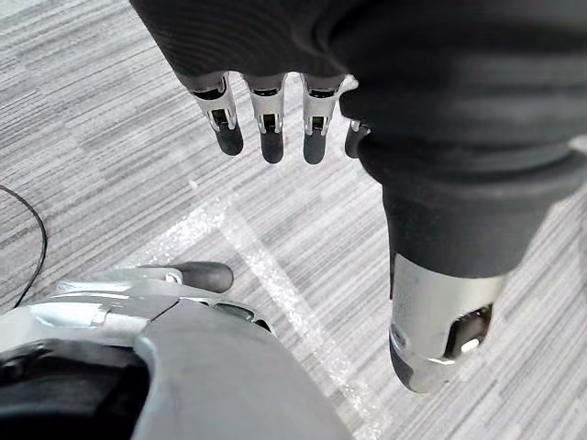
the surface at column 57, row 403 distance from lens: 10.3 cm
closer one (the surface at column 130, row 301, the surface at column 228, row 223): the surface at column 130, row 301
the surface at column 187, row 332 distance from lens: 13.4 cm
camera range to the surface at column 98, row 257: 50.4 cm
